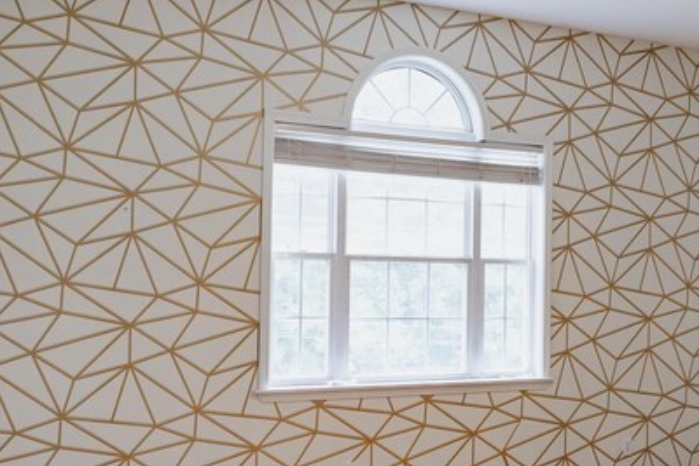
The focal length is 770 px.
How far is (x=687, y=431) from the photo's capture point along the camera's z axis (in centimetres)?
538

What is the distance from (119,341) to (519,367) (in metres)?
2.54

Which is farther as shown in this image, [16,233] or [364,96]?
[364,96]

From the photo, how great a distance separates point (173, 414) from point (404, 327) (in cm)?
147

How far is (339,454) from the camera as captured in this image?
4386 mm

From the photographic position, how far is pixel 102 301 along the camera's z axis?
157 inches

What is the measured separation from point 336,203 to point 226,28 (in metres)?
1.14

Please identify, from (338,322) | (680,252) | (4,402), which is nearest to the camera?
(4,402)

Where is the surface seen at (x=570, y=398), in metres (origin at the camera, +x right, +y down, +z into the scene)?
(1.46, 1.10, 4.99)

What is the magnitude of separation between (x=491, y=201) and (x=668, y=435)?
7.03 feet

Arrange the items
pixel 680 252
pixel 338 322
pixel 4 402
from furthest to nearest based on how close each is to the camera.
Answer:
pixel 680 252 > pixel 338 322 > pixel 4 402

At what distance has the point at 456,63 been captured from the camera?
4.81m

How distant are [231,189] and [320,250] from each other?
0.65 metres

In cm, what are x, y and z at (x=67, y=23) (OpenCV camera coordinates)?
(-143, -106, 402)

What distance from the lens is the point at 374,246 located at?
464 centimetres

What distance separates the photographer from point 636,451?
5192 mm

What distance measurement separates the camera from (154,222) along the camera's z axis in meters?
4.09

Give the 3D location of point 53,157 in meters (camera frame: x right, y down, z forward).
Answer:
(-1.49, -0.37, 3.95)

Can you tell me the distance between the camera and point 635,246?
17.3ft

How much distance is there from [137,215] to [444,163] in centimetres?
187

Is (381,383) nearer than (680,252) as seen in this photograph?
Yes

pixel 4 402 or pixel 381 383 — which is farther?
pixel 381 383

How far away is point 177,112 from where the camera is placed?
164 inches
